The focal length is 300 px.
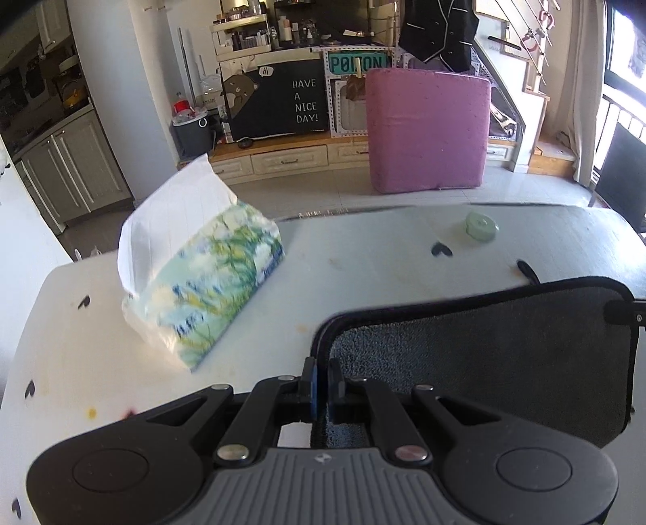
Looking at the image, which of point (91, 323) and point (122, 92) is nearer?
point (91, 323)

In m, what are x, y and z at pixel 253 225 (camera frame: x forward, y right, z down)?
(0.304, -0.072, -0.072)

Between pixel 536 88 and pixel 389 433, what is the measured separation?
2.467 meters

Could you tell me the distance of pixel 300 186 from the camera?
179.4 centimetres

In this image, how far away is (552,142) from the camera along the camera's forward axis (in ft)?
6.105

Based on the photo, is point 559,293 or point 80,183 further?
point 80,183

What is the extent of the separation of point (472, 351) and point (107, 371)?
0.401 meters

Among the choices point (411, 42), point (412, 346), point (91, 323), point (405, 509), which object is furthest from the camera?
point (411, 42)

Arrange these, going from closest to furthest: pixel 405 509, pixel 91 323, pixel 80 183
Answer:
1. pixel 405 509
2. pixel 91 323
3. pixel 80 183

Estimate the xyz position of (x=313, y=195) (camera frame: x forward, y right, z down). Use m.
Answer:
(1.723, -0.048, -0.586)

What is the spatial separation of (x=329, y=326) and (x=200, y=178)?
8.12 inches

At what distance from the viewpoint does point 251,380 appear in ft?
0.899

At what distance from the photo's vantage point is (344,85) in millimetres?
1421

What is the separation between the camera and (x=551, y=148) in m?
1.783

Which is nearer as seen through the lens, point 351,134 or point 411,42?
point 411,42

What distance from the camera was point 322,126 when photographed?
5.583 feet

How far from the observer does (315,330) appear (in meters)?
0.303

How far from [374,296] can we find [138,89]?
1923mm

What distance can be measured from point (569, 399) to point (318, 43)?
1979mm

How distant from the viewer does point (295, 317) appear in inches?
12.41

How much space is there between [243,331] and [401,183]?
1.616 m

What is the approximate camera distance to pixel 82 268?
40.2 centimetres

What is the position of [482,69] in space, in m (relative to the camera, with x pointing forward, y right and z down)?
(1.284, 1.004, -1.402)
